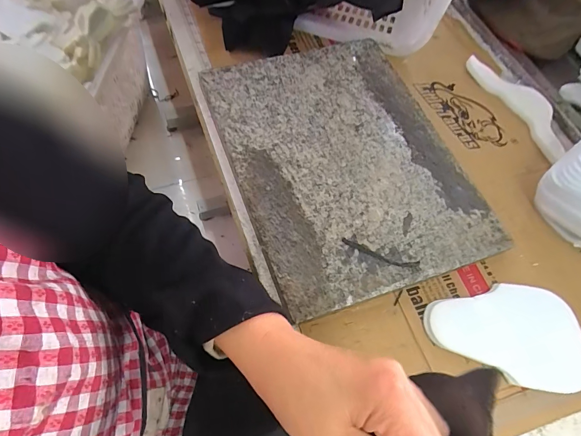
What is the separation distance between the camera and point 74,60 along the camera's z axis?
3.312 feet

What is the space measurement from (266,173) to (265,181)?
0.53 inches

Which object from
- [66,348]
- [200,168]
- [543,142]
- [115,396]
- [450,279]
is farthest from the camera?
[200,168]

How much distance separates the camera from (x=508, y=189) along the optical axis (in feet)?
1.700

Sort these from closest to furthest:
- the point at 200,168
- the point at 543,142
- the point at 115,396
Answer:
the point at 115,396 < the point at 543,142 < the point at 200,168

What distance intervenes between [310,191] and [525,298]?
28.3cm

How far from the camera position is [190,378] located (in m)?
0.433

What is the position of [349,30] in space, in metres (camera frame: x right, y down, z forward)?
(0.103, -0.336, 0.652)

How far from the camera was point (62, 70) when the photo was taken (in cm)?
103.2

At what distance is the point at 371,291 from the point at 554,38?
1.994 feet

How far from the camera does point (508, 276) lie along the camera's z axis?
458 millimetres

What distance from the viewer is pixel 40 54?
1.011 metres

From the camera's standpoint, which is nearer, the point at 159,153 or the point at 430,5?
the point at 430,5

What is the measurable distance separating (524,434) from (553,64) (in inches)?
26.83

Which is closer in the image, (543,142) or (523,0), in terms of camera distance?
(543,142)

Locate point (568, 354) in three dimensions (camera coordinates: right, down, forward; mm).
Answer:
(308, 153, 402)

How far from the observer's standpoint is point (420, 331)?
406mm

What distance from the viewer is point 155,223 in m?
0.279

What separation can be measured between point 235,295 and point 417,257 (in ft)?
0.898

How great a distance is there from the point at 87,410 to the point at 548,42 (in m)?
0.865

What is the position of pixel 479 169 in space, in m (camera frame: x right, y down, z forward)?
(0.268, -0.067, 0.520)

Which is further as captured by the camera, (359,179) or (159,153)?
(159,153)

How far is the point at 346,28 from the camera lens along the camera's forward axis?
653 mm
